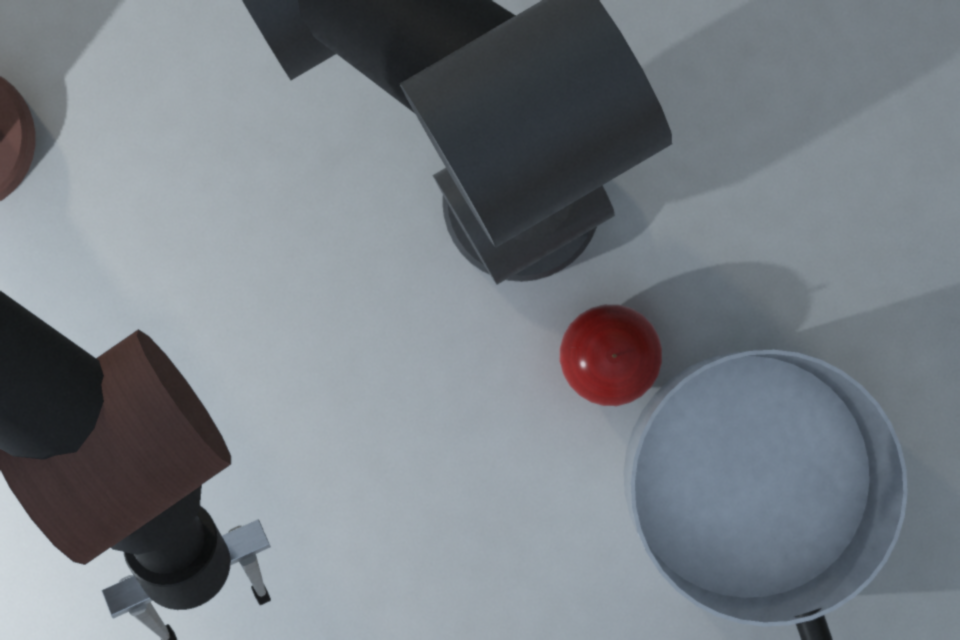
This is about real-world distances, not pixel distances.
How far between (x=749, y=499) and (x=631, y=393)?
13.9 cm

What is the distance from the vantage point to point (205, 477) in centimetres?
107.0

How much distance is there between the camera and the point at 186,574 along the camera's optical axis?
1.19 m

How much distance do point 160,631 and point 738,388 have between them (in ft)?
1.70

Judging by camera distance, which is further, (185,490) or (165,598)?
(165,598)

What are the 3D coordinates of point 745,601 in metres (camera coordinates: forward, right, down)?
(1.547, 0.204, 0.216)

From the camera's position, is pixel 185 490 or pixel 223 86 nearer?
pixel 185 490

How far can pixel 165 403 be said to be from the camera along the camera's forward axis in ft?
3.40

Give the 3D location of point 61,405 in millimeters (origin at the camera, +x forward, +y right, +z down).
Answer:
(1025, -213, 43)

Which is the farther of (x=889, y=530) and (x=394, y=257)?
(x=394, y=257)

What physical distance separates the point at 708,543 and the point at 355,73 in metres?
0.46

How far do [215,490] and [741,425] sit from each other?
16.24 inches

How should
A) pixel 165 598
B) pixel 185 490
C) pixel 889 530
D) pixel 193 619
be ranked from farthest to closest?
pixel 193 619 → pixel 889 530 → pixel 165 598 → pixel 185 490

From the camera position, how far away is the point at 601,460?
5.154ft

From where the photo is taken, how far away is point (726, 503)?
1567 millimetres

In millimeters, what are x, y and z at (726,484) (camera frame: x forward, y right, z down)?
(1567, 192, 128)

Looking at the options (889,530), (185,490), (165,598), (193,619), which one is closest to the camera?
(185,490)

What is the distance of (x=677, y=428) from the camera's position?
5.141 ft

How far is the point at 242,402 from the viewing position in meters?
1.57

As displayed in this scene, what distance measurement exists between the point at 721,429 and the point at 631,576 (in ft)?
0.44

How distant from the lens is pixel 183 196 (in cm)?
157.2

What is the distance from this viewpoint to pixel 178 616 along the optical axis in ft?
5.15

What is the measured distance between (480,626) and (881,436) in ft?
1.12
